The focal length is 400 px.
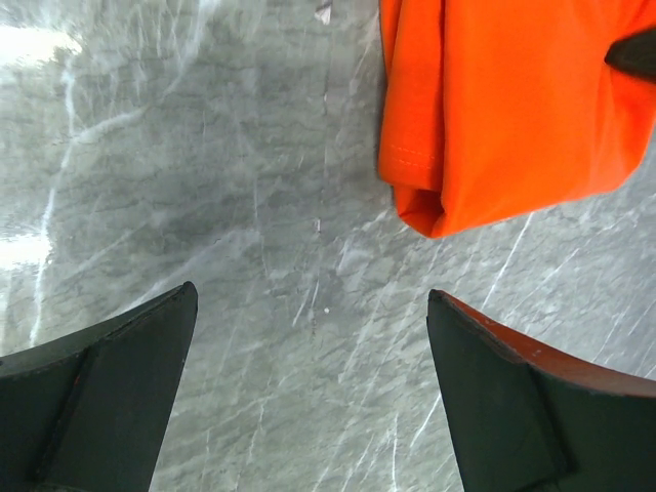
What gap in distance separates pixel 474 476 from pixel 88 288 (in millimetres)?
170

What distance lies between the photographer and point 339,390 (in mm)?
275

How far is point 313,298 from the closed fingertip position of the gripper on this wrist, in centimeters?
8.9

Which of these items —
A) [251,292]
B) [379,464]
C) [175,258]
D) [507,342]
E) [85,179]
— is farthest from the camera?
[379,464]

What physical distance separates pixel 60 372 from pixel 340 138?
16.8 centimetres

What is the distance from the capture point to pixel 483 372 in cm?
9.6

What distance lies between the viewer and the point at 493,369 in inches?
3.54

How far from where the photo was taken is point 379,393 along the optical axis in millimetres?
295

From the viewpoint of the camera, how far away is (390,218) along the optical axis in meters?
0.243

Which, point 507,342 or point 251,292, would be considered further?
point 251,292

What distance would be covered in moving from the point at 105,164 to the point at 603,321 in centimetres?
47.2

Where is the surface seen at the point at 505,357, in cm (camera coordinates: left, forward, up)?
(-3.8, 8.5, -2.3)

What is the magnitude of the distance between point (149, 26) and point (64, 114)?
0.157ft

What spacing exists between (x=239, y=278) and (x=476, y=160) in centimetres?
13.7

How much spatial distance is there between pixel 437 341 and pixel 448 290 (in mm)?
162

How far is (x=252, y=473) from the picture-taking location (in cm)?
26.5

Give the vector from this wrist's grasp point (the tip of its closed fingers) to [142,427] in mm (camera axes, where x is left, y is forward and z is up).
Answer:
(44, -41, -31)

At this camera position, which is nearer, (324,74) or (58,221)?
(58,221)

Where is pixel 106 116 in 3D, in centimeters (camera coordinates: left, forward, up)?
(8.9, 16.0, 5.3)

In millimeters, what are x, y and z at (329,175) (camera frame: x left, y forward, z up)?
(-2, 215, 39)

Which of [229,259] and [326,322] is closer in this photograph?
[229,259]

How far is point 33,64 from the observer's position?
145 mm

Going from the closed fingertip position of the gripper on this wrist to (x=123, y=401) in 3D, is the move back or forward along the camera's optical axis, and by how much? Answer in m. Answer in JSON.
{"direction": "back", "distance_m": 0.052}

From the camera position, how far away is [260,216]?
0.205 m

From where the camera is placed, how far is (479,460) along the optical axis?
0.323 feet

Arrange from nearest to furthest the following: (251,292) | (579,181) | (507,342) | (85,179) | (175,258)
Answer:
(507,342) < (85,179) < (175,258) < (251,292) < (579,181)

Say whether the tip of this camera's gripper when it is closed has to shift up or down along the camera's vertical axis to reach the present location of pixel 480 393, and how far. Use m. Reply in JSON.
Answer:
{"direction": "down", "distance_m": 0.018}
